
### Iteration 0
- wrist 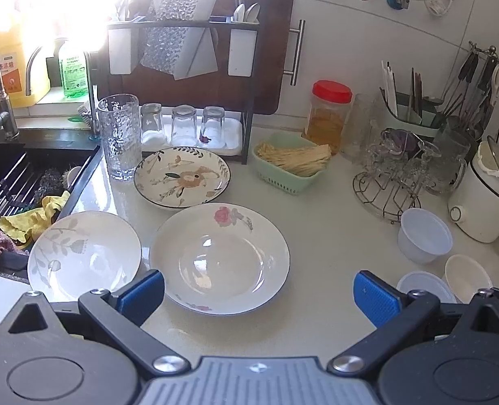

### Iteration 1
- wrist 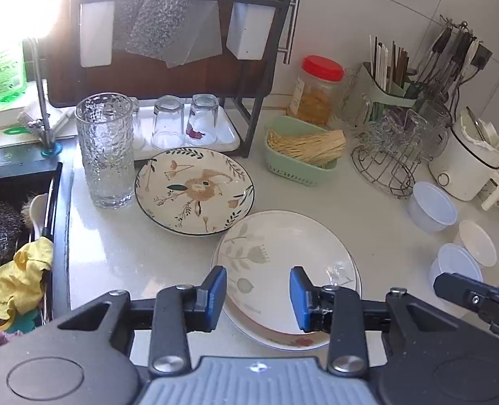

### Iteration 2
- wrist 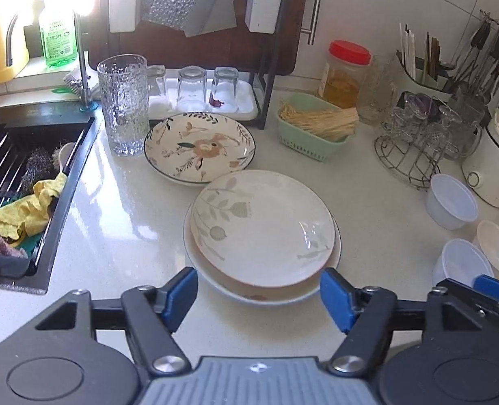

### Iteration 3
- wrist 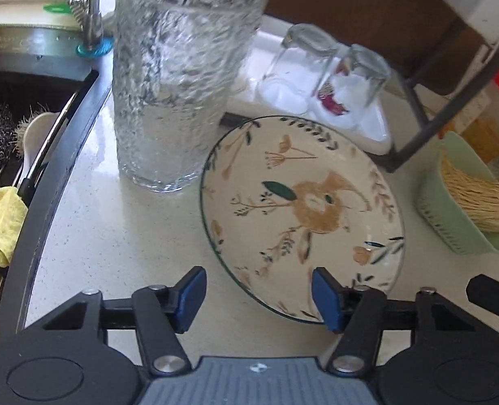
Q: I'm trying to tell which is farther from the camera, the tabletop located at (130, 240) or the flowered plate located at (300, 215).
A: flowered plate
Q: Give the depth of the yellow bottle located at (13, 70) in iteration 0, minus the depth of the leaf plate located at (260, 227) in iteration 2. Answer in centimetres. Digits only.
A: 19.1
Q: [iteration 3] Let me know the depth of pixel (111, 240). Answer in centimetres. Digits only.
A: 20.1
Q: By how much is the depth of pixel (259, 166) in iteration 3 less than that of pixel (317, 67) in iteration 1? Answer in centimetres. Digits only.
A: 30.1
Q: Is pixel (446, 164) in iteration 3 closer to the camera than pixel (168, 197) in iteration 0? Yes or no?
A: yes
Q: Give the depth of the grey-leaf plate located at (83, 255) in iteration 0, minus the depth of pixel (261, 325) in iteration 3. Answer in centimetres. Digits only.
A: 21.5
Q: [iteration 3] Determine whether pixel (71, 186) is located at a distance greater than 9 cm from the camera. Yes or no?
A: yes
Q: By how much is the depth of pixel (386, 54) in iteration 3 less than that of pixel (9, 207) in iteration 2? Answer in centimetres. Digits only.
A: 17.0
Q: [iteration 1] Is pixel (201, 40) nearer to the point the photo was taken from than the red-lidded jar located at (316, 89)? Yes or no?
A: yes
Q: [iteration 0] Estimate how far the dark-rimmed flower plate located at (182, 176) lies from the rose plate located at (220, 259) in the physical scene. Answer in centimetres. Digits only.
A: 20.4
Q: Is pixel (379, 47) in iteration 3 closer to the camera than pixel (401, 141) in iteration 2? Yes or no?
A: yes
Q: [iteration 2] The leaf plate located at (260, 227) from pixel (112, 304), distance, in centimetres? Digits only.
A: 30.5
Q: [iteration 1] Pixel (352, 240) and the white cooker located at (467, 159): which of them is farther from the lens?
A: white cooker located at (467, 159)
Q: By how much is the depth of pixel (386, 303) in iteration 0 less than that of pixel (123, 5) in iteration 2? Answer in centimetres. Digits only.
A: 25.3
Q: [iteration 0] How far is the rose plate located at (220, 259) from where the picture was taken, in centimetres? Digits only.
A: 45.1
